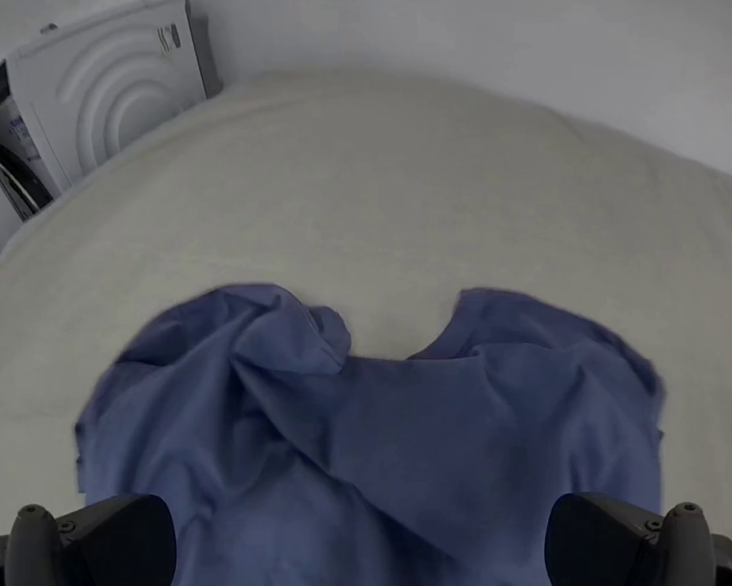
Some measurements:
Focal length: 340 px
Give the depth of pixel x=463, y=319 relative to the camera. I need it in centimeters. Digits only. 22
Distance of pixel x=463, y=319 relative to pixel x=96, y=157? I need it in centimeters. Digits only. 83
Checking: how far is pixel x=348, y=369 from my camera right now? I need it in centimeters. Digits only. 19
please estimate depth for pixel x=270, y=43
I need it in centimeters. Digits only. 82
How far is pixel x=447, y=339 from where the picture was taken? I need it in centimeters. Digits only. 21
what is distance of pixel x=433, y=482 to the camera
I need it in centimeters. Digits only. 14
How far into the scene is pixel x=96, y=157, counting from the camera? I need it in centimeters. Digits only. 58
